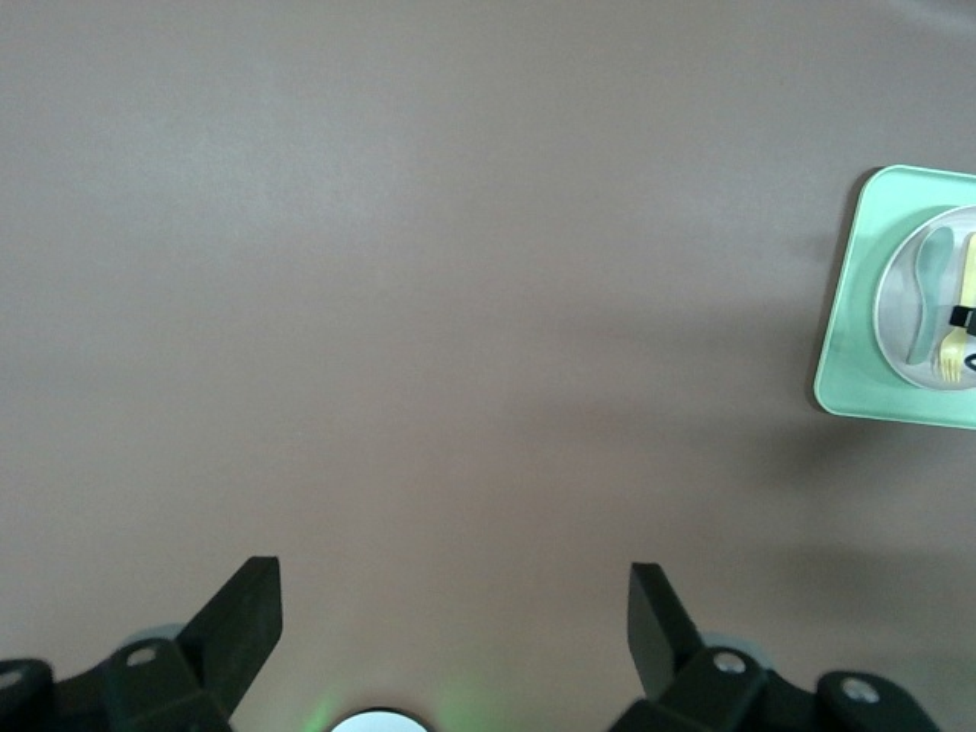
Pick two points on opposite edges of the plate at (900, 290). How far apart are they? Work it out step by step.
True size: about 17.5 cm
Edges: (924, 223), (924, 388)
Size in the image = 388 - 223 = 165 px
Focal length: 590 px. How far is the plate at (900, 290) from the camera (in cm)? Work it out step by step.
Depth = focal length * true size / size in the image = 590 * 17.5 / 165 = 62.6 cm
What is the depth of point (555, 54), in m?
0.570
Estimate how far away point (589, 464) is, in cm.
65.9
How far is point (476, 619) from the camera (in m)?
0.693
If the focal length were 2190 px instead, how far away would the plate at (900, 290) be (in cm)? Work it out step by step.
Depth = focal length * true size / size in the image = 2190 * 17.5 / 165 = 232.3 cm
